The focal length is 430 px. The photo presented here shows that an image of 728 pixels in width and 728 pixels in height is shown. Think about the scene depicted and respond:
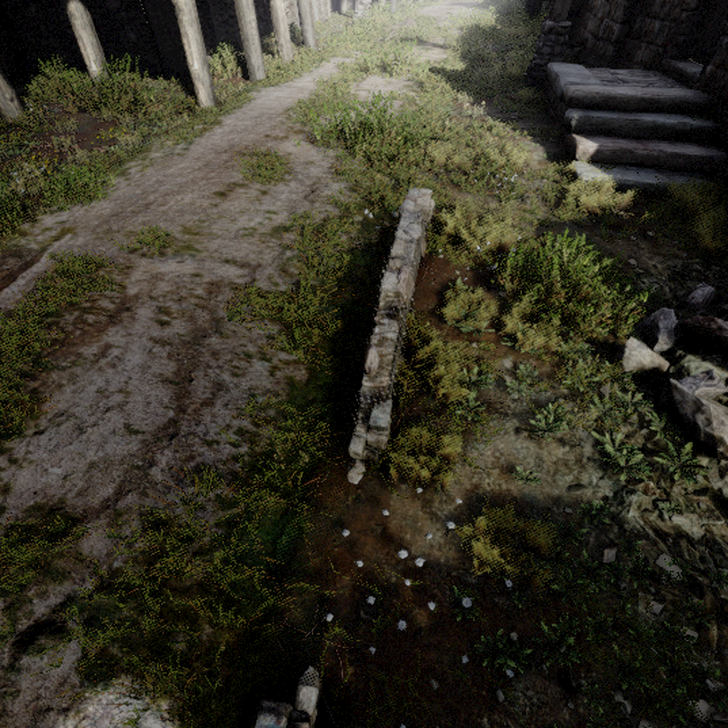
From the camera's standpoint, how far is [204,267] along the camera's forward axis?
502cm

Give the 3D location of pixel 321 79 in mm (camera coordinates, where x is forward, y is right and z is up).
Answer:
(10698, -1005, 6670)

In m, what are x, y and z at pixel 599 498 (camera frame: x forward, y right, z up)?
(3.29, 1.80, -1.04)

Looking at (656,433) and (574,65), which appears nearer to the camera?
(656,433)

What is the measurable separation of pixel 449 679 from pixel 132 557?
211 cm

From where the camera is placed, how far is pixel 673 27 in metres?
9.82

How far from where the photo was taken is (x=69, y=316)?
4.40m

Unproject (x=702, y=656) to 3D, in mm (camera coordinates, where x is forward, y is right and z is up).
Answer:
(2577, 2068, -1794)

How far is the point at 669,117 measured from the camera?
25.6 ft

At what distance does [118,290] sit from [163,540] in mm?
3043

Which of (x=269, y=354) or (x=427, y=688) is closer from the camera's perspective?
(x=427, y=688)

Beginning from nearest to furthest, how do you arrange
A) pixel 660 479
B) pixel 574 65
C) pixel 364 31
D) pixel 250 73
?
pixel 660 479 → pixel 574 65 → pixel 250 73 → pixel 364 31

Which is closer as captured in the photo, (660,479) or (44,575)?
(44,575)

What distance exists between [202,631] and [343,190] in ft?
18.9

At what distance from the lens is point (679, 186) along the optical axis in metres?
6.82

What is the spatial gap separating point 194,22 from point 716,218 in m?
9.79

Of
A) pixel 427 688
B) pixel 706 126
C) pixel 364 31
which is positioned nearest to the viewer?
pixel 427 688

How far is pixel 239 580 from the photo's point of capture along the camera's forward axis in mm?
2698

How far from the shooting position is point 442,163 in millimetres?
7585

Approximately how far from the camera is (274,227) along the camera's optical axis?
5649 mm

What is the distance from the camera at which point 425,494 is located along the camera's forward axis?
3295 mm

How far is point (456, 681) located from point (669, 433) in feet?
8.71

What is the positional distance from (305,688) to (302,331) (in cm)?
289
